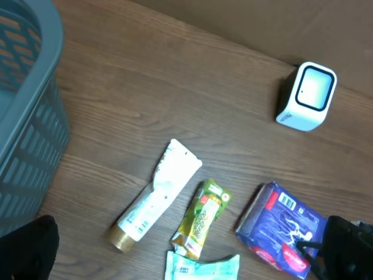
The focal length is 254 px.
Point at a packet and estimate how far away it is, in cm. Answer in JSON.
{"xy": [283, 229], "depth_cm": 44.5}
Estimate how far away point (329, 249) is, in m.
0.085
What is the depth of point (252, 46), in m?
0.606
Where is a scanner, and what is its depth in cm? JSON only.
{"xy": [308, 95], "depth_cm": 51.8}
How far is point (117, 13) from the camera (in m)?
0.559
